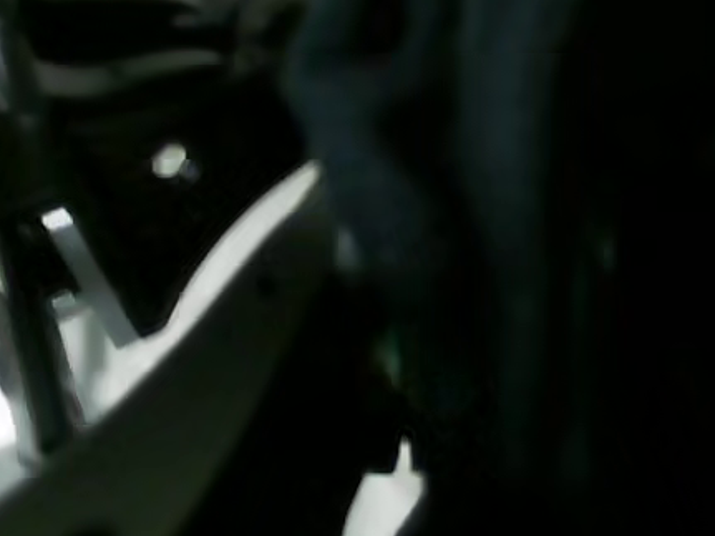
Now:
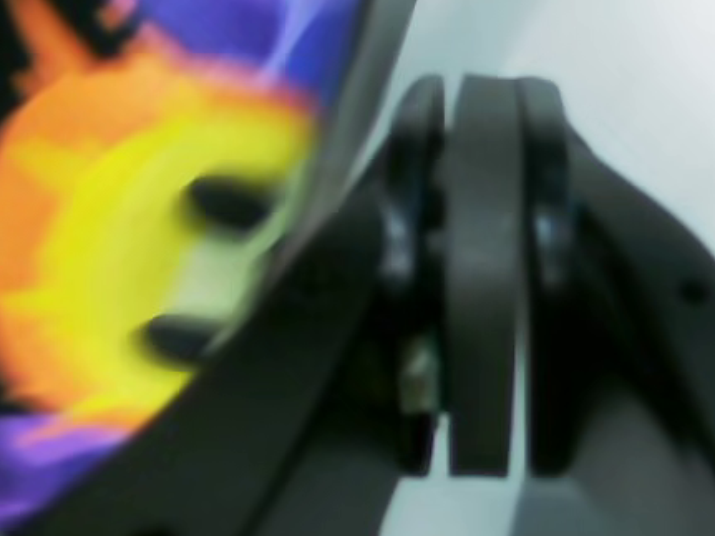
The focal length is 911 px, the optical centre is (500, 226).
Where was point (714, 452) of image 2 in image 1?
on the gripper
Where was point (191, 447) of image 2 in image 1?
on the gripper
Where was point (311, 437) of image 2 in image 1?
on the gripper
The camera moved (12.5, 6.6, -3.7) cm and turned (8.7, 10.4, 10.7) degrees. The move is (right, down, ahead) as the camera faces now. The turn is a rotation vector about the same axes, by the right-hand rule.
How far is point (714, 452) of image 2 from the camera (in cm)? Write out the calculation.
Same point in image 1: it moves with the camera, so can't triangulate
Estimated depth: about 6.6 cm
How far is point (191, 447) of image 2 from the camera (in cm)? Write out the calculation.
Same point in image 1: it moves with the camera, so can't triangulate
Estimated depth: about 6.7 cm
